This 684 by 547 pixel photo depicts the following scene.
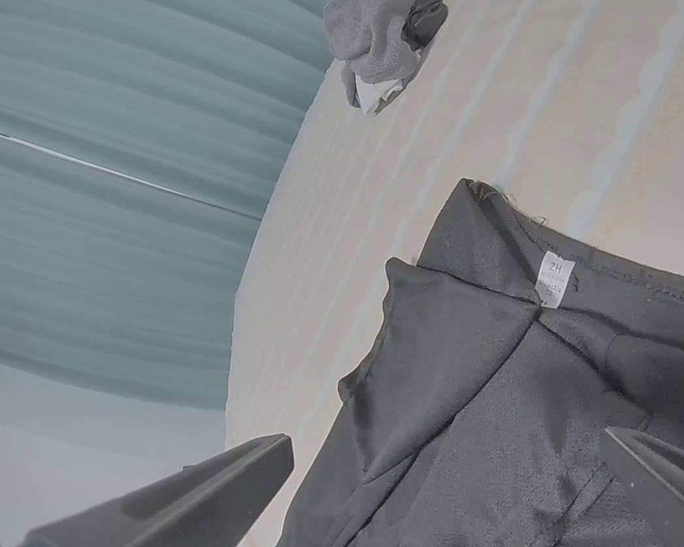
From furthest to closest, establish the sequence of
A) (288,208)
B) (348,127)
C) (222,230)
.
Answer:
1. (222,230)
2. (288,208)
3. (348,127)

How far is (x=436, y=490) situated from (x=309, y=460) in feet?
0.863

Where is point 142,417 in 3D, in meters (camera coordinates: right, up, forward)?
(-1.458, -0.985, 2.234)

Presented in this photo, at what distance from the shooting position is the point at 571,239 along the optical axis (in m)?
0.139

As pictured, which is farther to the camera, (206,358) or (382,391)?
(206,358)

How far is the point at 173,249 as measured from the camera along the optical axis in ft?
5.857

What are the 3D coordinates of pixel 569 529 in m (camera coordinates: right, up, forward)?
(0.082, -0.104, 0.092)

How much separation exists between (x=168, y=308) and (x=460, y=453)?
6.933 feet

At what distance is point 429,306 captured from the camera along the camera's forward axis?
0.215m

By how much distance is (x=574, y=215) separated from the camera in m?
0.141

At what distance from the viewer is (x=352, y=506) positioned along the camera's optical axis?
0.240 meters

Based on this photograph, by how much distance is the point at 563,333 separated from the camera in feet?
0.411

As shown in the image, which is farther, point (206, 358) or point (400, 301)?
point (206, 358)

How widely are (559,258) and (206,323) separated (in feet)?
7.140

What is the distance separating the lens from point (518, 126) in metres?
0.193

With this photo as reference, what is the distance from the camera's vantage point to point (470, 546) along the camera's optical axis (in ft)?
0.415

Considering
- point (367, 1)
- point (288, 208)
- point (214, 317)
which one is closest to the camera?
point (367, 1)

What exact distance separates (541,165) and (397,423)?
0.191 metres

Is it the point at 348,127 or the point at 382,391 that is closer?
the point at 382,391

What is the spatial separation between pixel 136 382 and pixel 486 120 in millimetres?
2653

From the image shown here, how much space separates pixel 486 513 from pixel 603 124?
0.678ft

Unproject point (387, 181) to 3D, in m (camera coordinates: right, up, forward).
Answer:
(0.047, 0.100, 0.359)

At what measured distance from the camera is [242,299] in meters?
1.388
